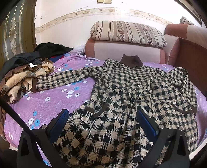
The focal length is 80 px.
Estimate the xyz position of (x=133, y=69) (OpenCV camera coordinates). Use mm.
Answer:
(177, -95, 423)

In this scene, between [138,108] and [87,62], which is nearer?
[138,108]

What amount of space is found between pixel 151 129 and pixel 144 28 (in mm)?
843

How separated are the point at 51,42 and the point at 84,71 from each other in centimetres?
92.7

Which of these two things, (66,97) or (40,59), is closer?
(66,97)

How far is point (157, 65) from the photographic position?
0.533 m

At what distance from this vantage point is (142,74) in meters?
0.373

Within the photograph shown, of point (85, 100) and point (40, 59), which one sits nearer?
point (85, 100)

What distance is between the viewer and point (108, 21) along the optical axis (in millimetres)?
597

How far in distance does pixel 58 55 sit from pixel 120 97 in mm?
707

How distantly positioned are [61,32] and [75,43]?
10.55 inches

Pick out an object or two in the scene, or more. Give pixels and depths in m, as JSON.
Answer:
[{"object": "purple flowered sheet", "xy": [51, 103], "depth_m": 0.231}]

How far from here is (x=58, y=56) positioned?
63.4cm

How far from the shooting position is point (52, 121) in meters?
0.070

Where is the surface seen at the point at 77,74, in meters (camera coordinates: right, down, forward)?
(-0.126, -0.059, 0.374)

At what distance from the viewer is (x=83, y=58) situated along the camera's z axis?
0.637 meters

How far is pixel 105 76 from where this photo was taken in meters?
0.330

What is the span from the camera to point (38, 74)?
0.326 m
